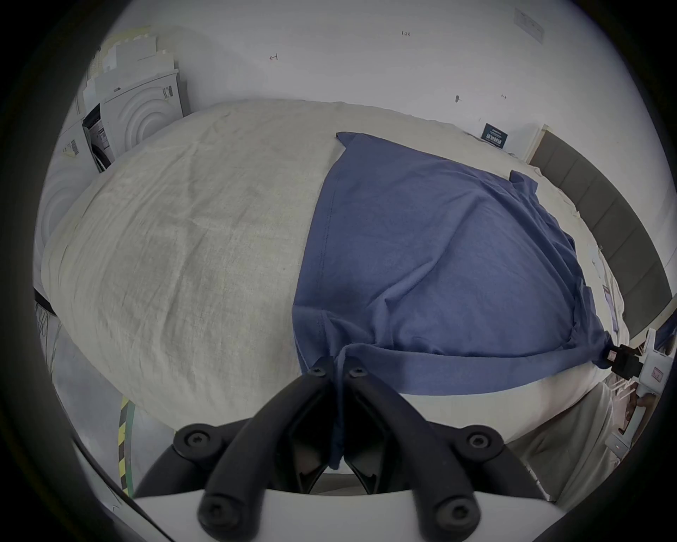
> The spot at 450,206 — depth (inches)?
approximately 9.8 in
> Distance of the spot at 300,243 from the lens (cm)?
approximately 19.4 cm
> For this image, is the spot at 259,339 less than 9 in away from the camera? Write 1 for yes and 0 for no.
1
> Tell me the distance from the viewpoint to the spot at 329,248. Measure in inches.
approximately 7.5 in
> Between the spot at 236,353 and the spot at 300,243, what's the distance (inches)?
approximately 4.6 in
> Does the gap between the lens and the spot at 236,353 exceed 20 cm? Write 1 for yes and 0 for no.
0
